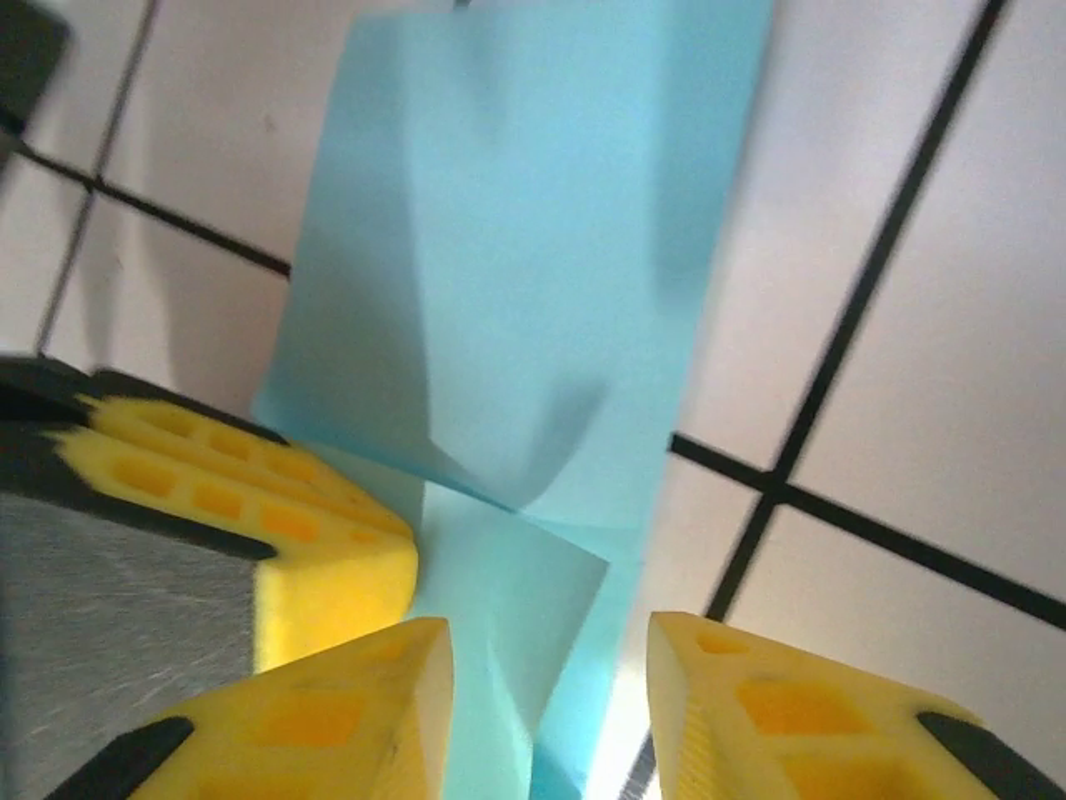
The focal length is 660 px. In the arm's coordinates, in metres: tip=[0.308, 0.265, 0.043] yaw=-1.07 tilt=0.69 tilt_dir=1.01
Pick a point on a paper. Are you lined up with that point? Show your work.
Paper: pixel (518, 250)
Where the gripper would land, going straight down: (610, 610)
Gap right in the image ≈ -0.016 m
Gap up in the image ≈ 0.071 m
Image right, in the arm's axes = (cos(yaw), sin(yaw)) = (cos(-1.07), sin(-1.07)) = (0.480, -0.877)
Image up, in the arm's axes = (-sin(yaw), cos(yaw)) = (0.877, 0.480)
Move = gap right × image right + gap up × image up = -0.016 × (0.480, -0.877) + 0.071 × (0.877, 0.480) = (0.055, 0.048) m
Target = tip + move = (0.308, 0.265) + (0.055, 0.048) = (0.363, 0.313) m
Length of the move = √(0.055² + 0.048²) = 0.073 m
Lined up (within 0.02 m)? 0.073 ≥ 0.02, so no
